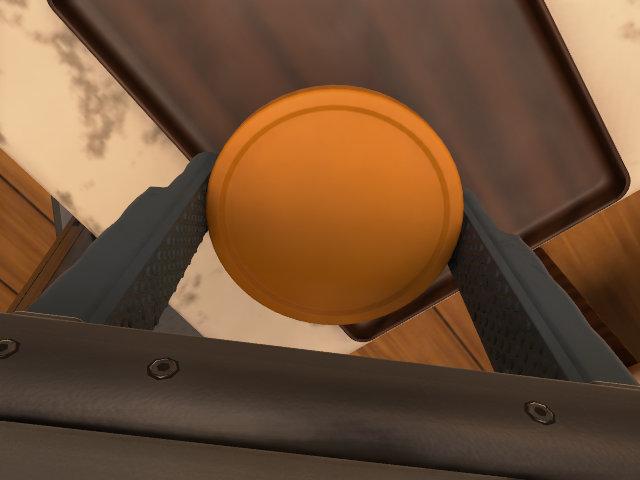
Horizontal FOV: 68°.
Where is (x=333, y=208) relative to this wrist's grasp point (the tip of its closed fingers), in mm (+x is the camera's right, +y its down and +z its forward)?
(0, 8, -35)

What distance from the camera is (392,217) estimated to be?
173mm

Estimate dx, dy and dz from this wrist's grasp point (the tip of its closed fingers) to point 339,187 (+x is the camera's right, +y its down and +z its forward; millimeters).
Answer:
(2, 1, -39)

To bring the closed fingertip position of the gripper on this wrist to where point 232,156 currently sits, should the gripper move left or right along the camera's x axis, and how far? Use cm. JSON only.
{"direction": "left", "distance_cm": 3.5}

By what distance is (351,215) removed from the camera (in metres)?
0.173

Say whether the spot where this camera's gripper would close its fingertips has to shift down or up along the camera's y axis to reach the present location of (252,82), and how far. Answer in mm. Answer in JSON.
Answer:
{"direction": "up", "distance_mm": 88}

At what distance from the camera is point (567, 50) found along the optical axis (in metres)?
0.292

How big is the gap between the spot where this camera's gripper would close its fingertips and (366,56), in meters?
0.149

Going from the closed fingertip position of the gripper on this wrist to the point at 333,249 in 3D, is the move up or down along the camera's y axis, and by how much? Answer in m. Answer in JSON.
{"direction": "down", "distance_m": 0.023}

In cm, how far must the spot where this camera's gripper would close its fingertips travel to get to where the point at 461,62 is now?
16.9

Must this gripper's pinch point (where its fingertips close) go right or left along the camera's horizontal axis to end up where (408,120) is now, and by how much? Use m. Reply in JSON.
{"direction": "right", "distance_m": 0.024}

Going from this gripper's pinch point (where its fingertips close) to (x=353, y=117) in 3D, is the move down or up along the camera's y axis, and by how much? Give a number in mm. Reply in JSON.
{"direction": "up", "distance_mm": 21}

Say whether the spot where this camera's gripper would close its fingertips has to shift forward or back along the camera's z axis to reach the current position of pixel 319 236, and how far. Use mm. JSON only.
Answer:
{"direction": "back", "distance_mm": 30}

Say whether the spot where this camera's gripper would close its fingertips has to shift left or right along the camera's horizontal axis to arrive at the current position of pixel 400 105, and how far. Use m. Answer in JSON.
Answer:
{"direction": "right", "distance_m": 0.021}

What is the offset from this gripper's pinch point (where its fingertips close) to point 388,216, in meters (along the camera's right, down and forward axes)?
(0.020, 0.011, -0.034)

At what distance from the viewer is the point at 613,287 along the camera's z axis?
1270 mm

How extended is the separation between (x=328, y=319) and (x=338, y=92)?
0.090 m

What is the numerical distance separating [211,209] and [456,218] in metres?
0.089

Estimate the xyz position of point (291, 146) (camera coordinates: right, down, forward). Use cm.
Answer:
(-1.0, -3.2, 16.2)

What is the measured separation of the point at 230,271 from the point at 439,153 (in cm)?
8.9
